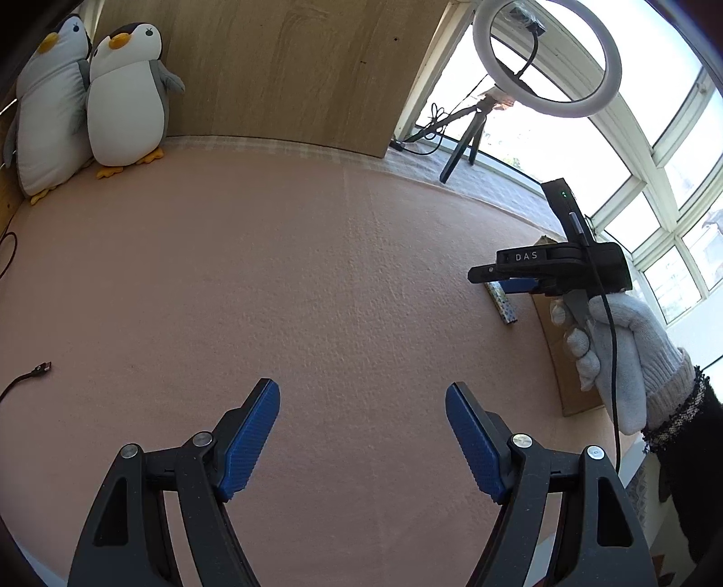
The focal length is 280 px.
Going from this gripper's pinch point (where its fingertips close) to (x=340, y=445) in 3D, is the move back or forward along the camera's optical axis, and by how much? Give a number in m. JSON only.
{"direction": "forward", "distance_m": 0.057}

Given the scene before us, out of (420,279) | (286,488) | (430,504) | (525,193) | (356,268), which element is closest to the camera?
(286,488)

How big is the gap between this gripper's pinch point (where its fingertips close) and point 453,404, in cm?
4.6

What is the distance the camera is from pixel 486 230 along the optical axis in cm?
40.9

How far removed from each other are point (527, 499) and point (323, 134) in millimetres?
466

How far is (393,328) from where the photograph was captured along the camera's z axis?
256 millimetres

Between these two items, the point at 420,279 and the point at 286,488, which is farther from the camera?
the point at 420,279

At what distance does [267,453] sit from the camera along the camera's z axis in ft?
0.552

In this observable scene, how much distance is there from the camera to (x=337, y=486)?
171 millimetres

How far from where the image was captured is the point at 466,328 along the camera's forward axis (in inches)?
11.23

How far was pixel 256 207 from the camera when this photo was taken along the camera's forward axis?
0.276 meters

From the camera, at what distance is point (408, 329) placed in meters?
0.260

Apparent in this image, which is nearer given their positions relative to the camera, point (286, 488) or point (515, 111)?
point (286, 488)

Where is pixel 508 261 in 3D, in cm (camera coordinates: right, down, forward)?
(13.6, -4.4, 23.4)

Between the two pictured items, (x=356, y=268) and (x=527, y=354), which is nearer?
(x=356, y=268)

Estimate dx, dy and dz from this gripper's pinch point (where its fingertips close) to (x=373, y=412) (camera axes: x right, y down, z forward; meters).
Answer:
(0.008, 0.048, 0.079)

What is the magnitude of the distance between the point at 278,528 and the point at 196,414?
0.328ft

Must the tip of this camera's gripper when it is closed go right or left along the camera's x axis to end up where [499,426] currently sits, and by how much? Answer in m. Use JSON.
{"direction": "right", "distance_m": 0.045}

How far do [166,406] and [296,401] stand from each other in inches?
4.00

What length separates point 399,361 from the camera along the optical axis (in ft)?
0.787

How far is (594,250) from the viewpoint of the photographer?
17.6cm

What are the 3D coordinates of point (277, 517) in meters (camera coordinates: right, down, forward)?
(-0.059, 0.144, 0.146)

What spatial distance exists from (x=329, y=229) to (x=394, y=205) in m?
0.114

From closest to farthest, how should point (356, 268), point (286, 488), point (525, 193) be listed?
point (286, 488), point (356, 268), point (525, 193)

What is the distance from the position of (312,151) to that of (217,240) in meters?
0.228

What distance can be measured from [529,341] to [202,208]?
0.423 m

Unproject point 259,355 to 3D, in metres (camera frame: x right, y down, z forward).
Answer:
(-0.080, 0.036, 0.202)
